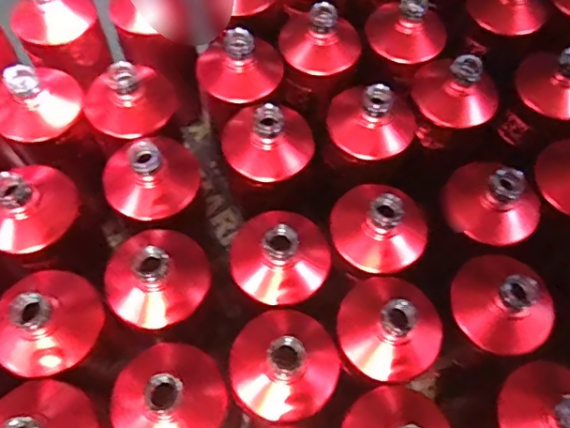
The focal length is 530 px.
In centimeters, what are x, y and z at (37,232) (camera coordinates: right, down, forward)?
(-20.4, 1.5, 43.4)

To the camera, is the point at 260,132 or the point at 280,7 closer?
the point at 260,132

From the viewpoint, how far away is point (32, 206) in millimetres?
433

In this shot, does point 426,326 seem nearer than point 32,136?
Yes

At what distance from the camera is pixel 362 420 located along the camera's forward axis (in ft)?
1.287

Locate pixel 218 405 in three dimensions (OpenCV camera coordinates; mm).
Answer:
(-49, 143, 393)

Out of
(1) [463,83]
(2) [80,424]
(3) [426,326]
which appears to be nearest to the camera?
(2) [80,424]

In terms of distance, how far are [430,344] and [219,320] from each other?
0.246 m

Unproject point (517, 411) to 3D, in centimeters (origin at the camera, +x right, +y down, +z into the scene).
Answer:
(17.2, 14.6, 38.9)

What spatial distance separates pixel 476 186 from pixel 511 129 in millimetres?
116

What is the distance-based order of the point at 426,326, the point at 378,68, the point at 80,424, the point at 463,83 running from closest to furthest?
the point at 80,424
the point at 426,326
the point at 463,83
the point at 378,68

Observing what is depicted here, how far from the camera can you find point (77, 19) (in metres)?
0.533

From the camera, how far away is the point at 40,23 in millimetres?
529

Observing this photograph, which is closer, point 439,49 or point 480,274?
point 480,274

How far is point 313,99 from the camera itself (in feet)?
1.757

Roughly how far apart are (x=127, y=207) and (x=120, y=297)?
0.258ft

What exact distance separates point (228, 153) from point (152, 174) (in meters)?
0.070

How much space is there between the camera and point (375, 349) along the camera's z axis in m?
0.403

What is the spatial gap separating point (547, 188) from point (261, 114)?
0.852ft

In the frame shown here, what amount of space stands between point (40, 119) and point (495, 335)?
0.437 m

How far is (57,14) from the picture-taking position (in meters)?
0.522

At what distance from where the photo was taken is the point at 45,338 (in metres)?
0.389

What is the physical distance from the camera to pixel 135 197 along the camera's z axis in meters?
0.444
